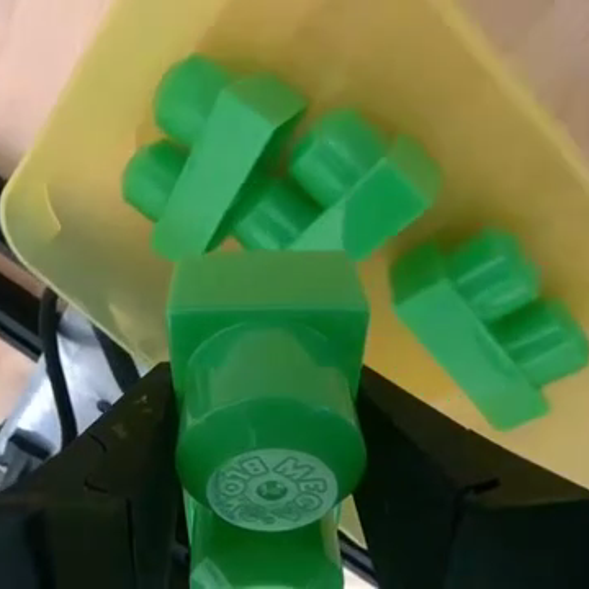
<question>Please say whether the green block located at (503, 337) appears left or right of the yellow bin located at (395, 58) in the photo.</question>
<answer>Right.</answer>
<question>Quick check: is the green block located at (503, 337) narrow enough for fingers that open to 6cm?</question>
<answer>Yep.</answer>
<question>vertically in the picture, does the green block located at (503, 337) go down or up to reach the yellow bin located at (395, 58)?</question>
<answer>Up.</answer>
